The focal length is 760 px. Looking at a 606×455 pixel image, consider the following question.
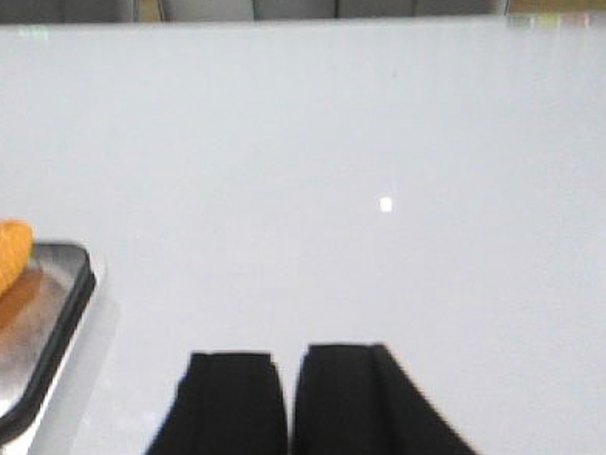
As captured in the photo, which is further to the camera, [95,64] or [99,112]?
[95,64]

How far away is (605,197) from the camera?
1.834 ft

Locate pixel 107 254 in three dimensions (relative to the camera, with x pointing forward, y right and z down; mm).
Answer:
(527, -136, 19)

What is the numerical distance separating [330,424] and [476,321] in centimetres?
38.6

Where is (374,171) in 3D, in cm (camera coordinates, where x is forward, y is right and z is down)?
(59.6, 5.6, -4.4)

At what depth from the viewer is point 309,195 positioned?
57.3 centimetres

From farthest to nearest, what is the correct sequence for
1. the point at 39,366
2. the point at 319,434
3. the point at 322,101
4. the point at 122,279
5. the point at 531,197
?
the point at 322,101
the point at 531,197
the point at 122,279
the point at 39,366
the point at 319,434

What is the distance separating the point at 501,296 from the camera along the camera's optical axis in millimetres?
483

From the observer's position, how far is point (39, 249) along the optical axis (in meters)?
0.475

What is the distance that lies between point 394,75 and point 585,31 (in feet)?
0.688

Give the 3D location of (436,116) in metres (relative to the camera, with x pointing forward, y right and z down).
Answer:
(0.658, 0.115, -0.095)

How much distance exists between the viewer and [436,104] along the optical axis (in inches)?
26.58

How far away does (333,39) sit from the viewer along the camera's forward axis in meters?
0.800

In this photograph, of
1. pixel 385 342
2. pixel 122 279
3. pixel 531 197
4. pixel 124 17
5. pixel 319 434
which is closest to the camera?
pixel 319 434

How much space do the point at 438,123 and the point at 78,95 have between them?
1.121 feet

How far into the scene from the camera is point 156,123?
0.673 m

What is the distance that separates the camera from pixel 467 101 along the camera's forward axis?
677 millimetres

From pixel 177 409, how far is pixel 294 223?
0.452 metres

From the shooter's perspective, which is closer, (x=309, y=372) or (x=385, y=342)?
(x=309, y=372)

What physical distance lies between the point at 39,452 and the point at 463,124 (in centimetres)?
42.1

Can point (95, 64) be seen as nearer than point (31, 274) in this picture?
No

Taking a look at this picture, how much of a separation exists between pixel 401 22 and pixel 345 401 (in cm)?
76.7

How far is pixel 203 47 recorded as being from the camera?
799 mm
